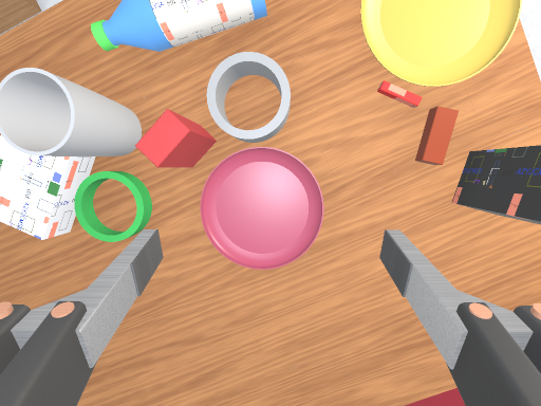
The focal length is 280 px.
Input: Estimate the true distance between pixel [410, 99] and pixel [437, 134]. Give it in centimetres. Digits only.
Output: 5.4
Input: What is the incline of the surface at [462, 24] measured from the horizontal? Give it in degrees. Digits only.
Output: 0
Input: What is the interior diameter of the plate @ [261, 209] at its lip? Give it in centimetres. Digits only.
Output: 16.0
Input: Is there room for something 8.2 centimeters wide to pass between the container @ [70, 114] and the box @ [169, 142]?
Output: no
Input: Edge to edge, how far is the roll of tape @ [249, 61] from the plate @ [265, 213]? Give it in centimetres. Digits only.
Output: 0.7
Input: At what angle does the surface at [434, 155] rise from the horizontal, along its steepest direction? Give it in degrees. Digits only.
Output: 1
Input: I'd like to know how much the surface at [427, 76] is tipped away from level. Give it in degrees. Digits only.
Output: 21
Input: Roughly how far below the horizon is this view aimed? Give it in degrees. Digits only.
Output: 82
